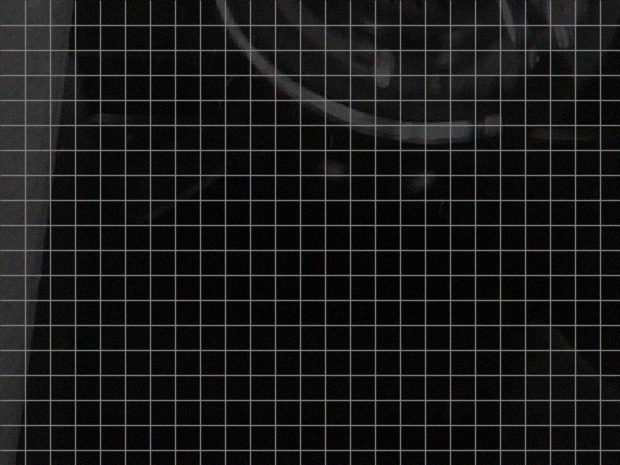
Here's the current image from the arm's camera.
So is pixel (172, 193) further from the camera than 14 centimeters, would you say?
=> yes
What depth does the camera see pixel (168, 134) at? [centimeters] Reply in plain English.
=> Roughly 31.0 centimeters from the viewpoint.
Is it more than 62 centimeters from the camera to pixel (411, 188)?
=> no
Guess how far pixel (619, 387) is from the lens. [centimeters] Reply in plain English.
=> Roughly 28.9 centimeters from the viewpoint.
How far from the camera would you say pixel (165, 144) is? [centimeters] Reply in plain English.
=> About 30.8 centimeters.
